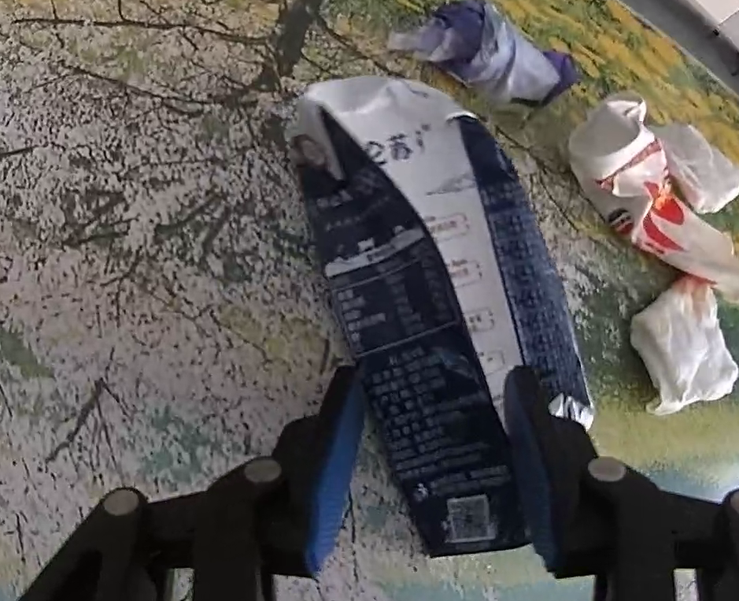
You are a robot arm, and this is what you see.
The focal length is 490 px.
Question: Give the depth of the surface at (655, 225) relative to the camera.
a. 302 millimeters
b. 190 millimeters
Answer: b

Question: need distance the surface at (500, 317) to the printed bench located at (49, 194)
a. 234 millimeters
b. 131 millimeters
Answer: b

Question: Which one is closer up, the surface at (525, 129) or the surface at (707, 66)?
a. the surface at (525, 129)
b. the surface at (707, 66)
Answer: a

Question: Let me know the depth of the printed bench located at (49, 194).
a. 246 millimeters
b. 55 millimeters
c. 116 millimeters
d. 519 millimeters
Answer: c

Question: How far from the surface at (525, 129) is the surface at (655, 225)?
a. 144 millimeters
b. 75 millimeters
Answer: b

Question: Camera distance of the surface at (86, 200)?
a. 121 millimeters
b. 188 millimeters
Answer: a

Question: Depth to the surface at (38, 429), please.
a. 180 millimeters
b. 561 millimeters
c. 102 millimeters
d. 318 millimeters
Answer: c

